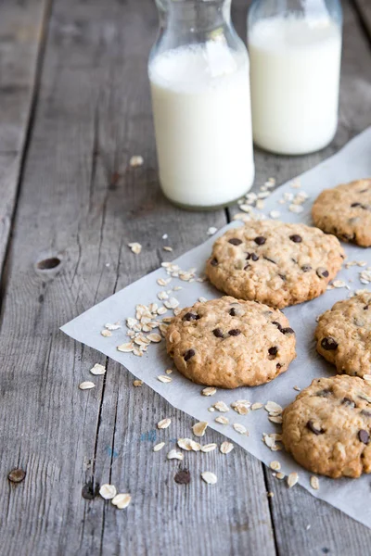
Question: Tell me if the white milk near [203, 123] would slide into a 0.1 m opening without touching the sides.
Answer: yep

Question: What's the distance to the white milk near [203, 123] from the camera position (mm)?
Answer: 645

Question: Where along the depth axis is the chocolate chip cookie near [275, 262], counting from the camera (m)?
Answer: 0.609

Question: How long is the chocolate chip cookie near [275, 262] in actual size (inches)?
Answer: 3.1

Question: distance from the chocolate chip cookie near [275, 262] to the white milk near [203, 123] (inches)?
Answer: 4.0

